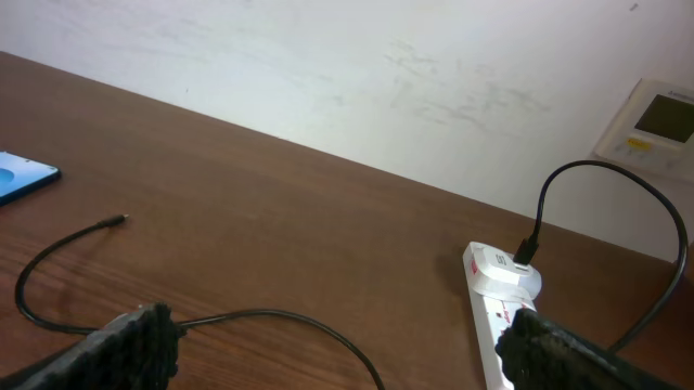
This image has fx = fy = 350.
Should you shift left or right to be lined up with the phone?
Left.
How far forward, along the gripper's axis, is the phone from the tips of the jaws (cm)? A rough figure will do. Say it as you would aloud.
Twenty-six centimetres.
